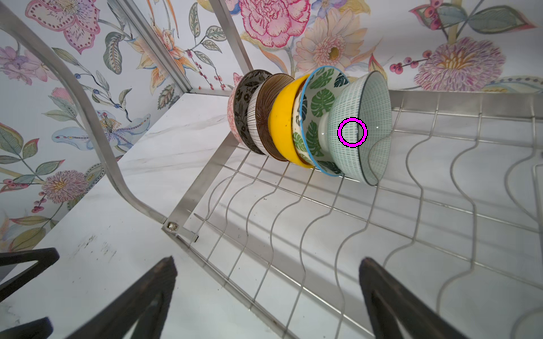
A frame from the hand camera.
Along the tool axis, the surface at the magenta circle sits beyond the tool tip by 3.8 inches.
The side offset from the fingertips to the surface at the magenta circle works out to 2.9 inches right.
